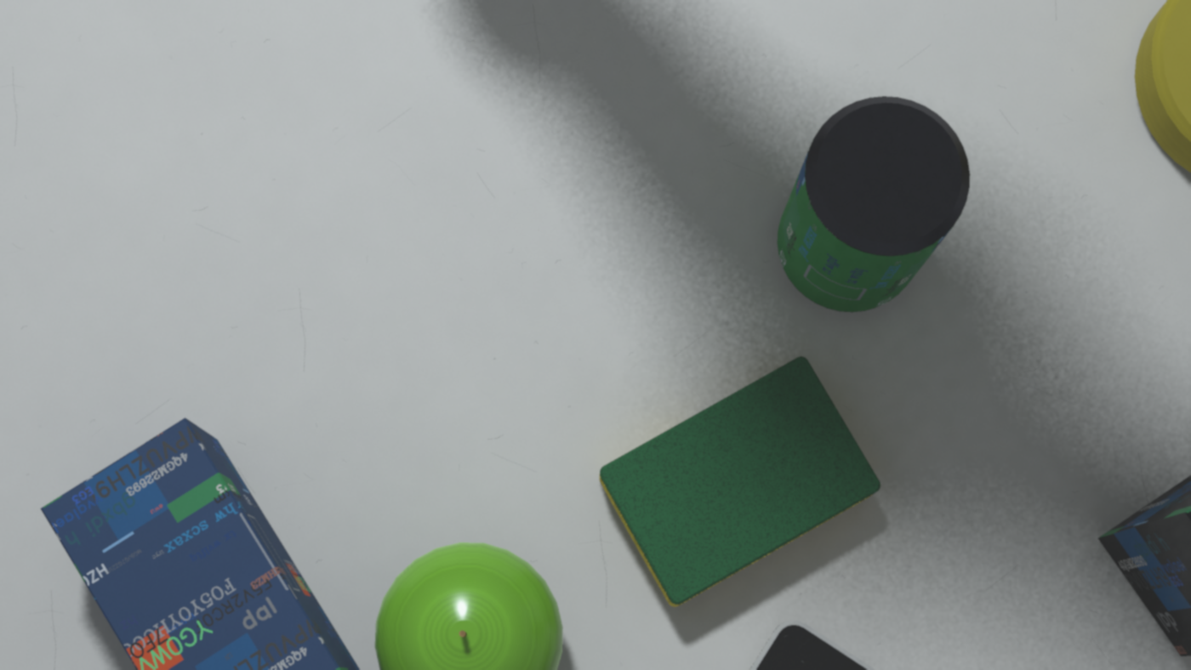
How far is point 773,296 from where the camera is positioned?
864 millimetres

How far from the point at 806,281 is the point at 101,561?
1.065ft

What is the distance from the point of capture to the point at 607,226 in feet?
2.854

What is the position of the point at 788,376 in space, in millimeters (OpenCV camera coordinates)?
(85, 18, 828)

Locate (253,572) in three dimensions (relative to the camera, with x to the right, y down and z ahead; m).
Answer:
(-0.140, 0.097, 0.769)

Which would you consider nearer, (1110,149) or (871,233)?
(871,233)

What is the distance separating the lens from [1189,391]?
0.856 m

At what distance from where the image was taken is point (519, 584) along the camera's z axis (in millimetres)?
778

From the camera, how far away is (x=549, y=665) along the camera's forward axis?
0.781 m

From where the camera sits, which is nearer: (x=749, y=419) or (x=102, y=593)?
(x=102, y=593)

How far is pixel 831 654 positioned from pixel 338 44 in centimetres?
36.1

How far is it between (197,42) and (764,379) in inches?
12.22

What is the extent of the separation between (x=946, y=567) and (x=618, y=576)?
14.6 centimetres

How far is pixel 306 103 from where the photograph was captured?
880 millimetres

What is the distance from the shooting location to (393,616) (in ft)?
2.546

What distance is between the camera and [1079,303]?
0.864 metres

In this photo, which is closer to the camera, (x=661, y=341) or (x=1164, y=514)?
(x=1164, y=514)
